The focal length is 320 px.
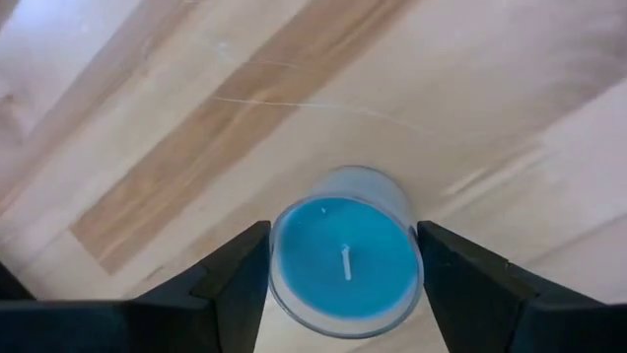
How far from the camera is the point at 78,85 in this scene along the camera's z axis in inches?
5.61

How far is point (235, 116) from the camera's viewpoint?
0.14 meters

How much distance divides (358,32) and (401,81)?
0.080 ft

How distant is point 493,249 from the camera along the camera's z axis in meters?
0.13

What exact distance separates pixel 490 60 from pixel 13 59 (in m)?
0.20

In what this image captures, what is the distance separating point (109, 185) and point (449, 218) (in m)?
0.16

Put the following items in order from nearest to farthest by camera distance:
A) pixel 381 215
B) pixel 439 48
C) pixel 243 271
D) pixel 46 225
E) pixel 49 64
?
1. pixel 243 271
2. pixel 381 215
3. pixel 439 48
4. pixel 49 64
5. pixel 46 225

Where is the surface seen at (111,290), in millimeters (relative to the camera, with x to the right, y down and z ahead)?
(-110, 62, 173)

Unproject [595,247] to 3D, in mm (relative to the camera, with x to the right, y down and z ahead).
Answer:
(113, 28, 126)

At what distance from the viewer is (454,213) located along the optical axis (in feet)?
0.43

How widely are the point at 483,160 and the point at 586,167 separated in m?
0.04

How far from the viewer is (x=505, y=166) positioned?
123 millimetres

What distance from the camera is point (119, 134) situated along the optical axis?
14.6 cm

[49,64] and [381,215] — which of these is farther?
[49,64]

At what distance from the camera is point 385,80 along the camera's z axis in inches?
4.78

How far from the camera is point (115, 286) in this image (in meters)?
0.17

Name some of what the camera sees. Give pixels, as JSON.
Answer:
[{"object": "clear glass jar", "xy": [345, 253]}]

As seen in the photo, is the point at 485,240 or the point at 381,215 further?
the point at 485,240
